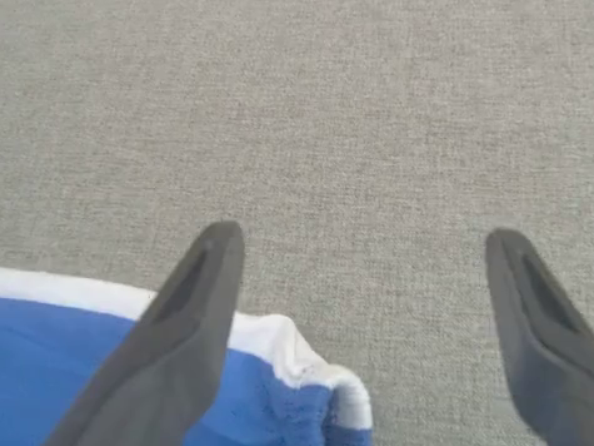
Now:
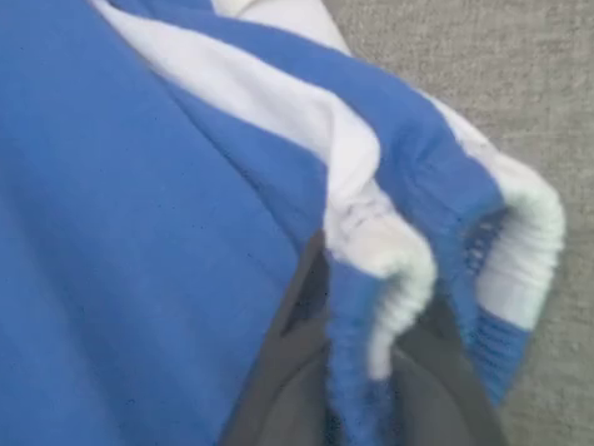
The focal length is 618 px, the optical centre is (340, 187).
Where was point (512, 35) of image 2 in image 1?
[292, 208]
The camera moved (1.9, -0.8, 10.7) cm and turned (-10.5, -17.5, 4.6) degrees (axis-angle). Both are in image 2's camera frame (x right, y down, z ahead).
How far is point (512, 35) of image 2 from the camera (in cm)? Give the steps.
Same point in image 1: (292, 208)
Lens distortion: small
Without the rotation = (292, 208) rotated by (10.5, 17.5, -4.6) degrees = (481, 88)
Disparity in y = 88 − 35 = 53 px
Pixels from centre = 88 − 187 = -99 px
Depth = (focal length × move down − pixels from centre × move ahead) / disparity = (618 × (-0.8) − (-99) × 10.7) / 53 = (-494.4 − (-1059.3)) / 53 = 564.9 / 53 = 10.7 cm
